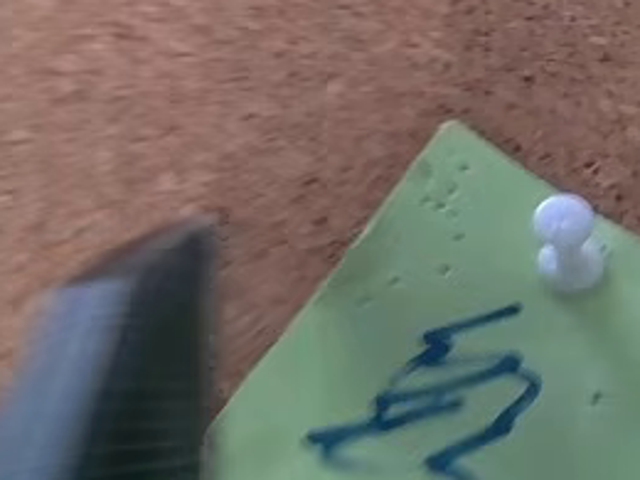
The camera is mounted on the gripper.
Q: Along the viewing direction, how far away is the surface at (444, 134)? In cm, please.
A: 14.2
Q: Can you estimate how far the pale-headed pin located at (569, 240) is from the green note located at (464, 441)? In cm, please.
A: 2.9
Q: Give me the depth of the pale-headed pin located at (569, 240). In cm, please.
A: 12.6
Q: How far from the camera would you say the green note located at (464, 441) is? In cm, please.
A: 12.5
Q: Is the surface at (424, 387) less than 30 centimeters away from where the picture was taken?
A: yes
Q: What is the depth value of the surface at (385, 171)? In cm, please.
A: 14.1
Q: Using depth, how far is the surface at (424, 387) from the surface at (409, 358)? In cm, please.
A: 0.4
